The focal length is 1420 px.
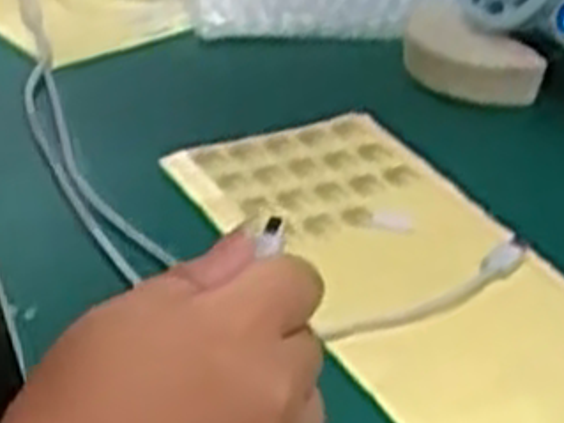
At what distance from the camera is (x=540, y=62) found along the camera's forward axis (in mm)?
668

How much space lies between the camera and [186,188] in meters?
0.58

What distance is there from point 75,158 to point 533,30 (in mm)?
223

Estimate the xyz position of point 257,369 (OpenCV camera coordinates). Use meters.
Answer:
(-0.007, 0.042, 0.382)

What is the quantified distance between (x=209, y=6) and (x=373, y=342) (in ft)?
0.92

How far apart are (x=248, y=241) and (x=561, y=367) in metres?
0.14

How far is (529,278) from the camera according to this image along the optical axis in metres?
0.54

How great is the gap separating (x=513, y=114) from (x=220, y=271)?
29.6cm

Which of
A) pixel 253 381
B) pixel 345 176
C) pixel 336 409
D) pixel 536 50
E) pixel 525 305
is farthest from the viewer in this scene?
pixel 536 50

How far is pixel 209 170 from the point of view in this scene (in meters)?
0.60

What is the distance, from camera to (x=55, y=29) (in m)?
0.72

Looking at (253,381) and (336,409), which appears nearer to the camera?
(253,381)

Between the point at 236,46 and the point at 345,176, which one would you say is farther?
the point at 236,46

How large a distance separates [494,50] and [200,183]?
0.579ft

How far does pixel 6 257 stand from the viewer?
52.7 centimetres

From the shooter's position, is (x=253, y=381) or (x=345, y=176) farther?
(x=345, y=176)

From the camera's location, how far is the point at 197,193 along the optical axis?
577 mm

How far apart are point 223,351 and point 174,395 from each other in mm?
19

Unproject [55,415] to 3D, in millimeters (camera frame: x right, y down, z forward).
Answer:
(-59, 53, 368)

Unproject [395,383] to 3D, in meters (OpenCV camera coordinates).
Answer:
(0.038, 0.057, 0.479)

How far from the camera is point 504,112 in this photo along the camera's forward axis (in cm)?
67.5

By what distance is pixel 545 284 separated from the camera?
53.8 cm

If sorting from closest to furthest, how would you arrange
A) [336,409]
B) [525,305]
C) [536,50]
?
[336,409]
[525,305]
[536,50]
